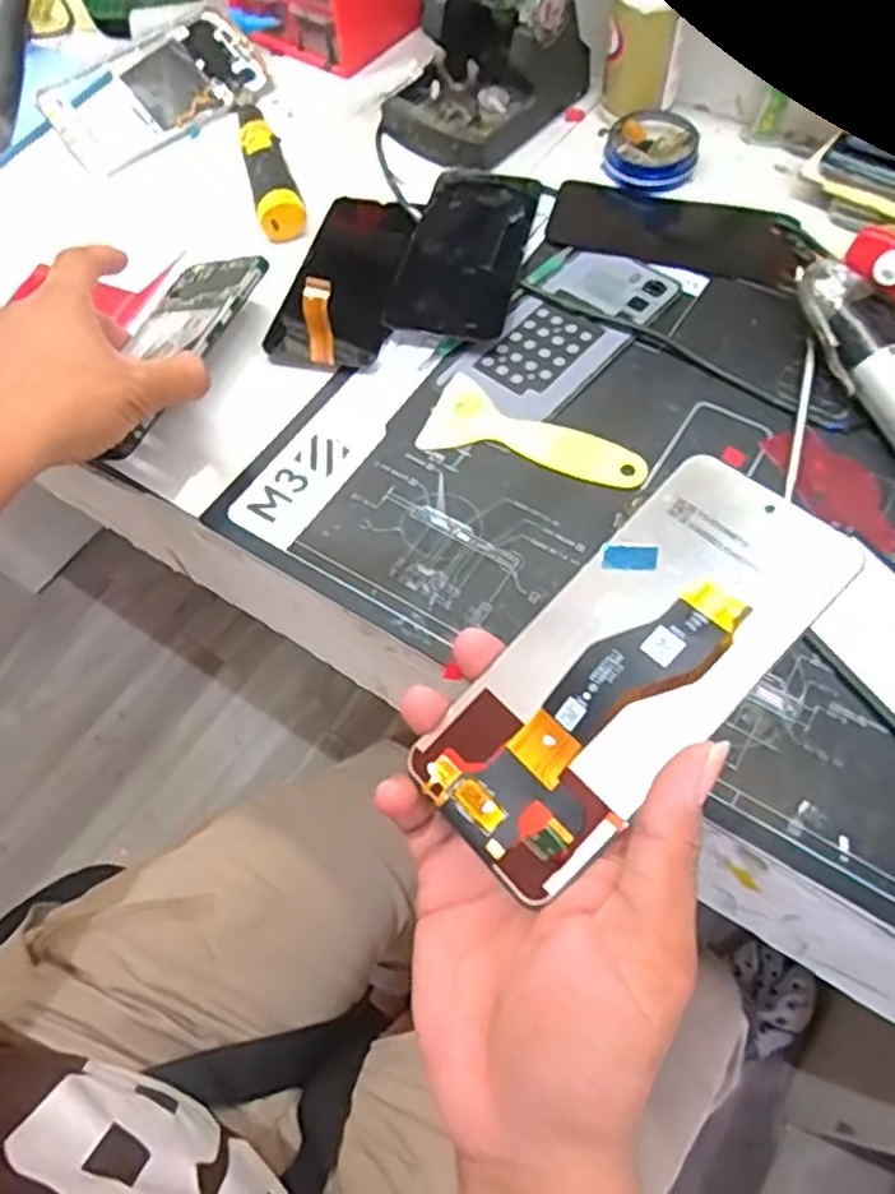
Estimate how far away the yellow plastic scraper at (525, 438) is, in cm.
44.3
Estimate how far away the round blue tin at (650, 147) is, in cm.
54.8
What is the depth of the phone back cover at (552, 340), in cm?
47.9
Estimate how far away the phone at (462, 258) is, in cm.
51.0
